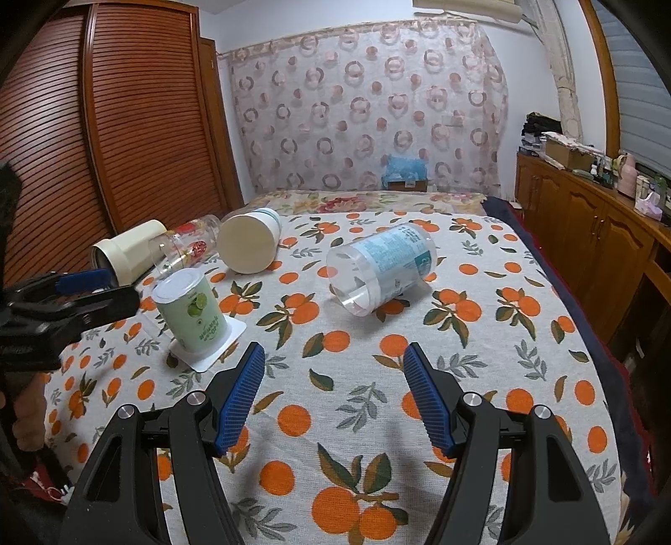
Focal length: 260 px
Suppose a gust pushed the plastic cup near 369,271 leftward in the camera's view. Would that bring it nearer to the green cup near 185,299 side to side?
Yes.
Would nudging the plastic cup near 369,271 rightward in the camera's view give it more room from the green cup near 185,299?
Yes.
